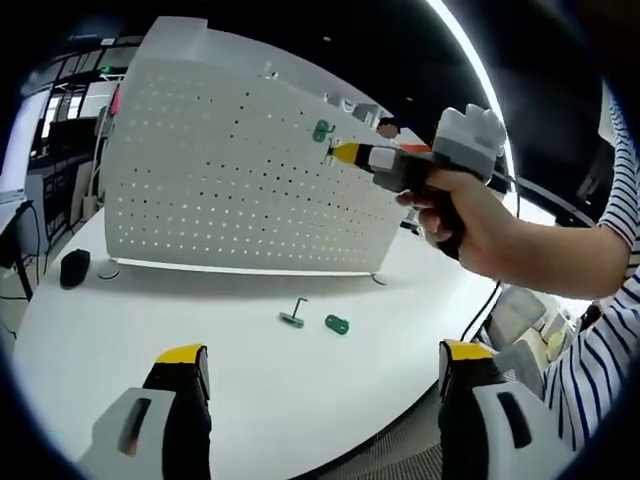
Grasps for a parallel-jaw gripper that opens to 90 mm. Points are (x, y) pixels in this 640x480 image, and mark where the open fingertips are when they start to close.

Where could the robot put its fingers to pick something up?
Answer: [[318, 316], [353, 336]]

